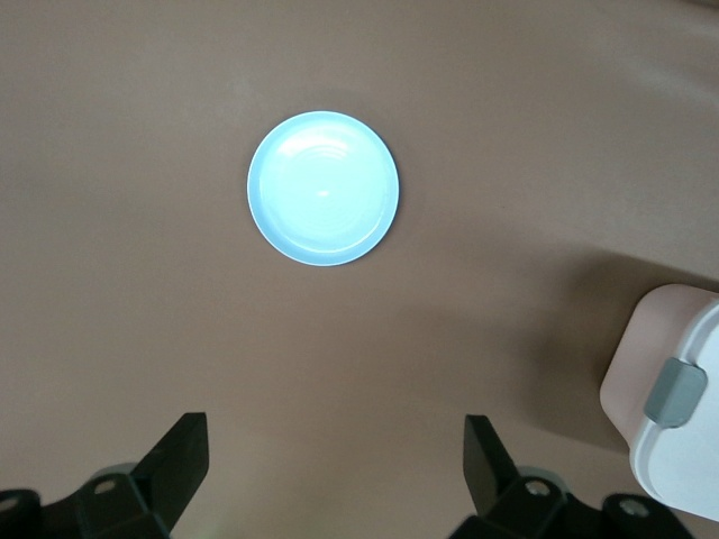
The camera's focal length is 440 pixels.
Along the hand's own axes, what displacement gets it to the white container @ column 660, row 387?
right: 29.9 cm; down: 7.1 cm; forward: 25.1 cm
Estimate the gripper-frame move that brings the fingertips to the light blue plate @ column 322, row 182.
left: 4.0 cm; up: 14.2 cm; forward: 38.9 cm
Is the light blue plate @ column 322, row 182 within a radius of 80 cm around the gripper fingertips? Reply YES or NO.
YES
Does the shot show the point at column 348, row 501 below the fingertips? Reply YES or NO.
YES
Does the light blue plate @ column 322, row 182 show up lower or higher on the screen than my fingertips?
higher
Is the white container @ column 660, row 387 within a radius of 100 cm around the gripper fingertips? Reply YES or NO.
YES
